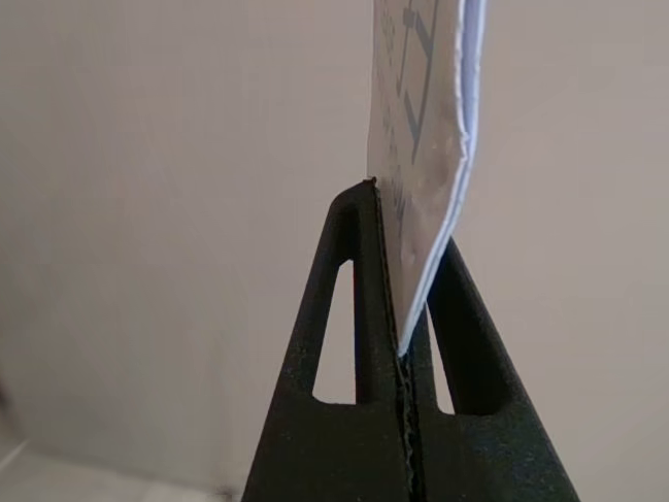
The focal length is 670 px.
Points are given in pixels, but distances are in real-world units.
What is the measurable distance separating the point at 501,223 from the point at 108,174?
0.33 m

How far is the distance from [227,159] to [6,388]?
522 mm

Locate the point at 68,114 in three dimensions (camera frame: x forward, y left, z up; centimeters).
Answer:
(53.0, 21.6, 11.1)

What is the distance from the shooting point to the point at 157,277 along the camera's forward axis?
0.64 meters

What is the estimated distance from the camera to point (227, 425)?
0.80m

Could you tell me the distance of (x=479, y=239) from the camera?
1.755 ft

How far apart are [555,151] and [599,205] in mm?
59

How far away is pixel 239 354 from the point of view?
27.42 inches

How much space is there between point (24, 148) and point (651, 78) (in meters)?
0.49

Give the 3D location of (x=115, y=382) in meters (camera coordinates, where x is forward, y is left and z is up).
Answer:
(0.780, 0.260, -0.156)

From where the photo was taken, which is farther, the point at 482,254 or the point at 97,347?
the point at 97,347

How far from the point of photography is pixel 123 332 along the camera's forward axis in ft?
2.33

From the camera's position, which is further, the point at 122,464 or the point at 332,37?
the point at 122,464

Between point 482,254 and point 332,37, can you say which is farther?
point 482,254

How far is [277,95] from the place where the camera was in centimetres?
48.2

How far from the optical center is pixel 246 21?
44.7 centimetres

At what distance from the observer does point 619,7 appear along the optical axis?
0.40 m
